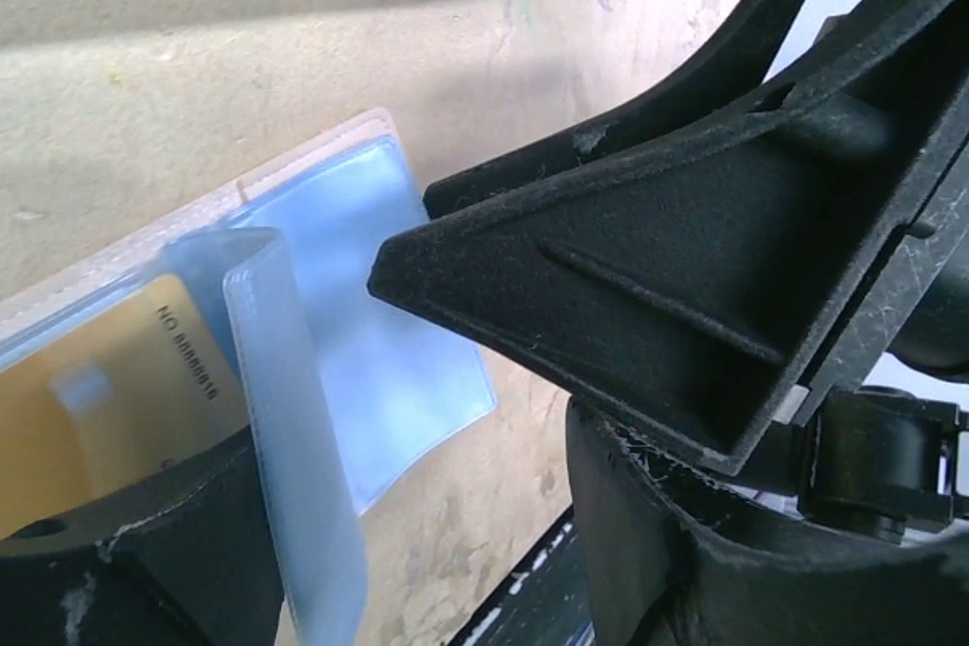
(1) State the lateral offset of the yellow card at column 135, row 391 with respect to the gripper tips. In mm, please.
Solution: Left 63 millimetres
